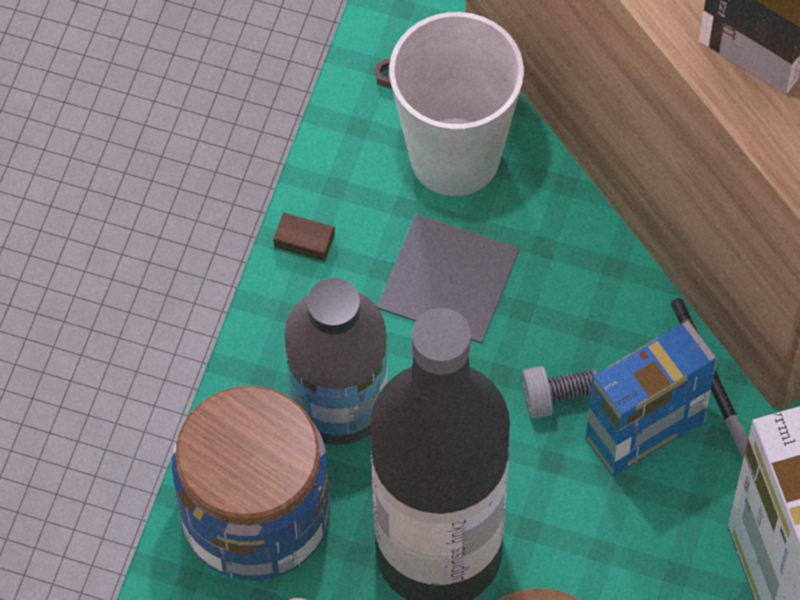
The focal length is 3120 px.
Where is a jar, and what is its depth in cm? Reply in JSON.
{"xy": [251, 483], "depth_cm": 177.8}
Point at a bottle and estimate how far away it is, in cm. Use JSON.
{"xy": [439, 468], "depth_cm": 167.1}
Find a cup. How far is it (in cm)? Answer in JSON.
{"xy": [456, 89], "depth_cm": 196.1}
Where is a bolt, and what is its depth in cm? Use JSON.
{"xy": [552, 389], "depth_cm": 188.6}
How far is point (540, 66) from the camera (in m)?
1.941
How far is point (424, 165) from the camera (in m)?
1.936
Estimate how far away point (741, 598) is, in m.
1.849
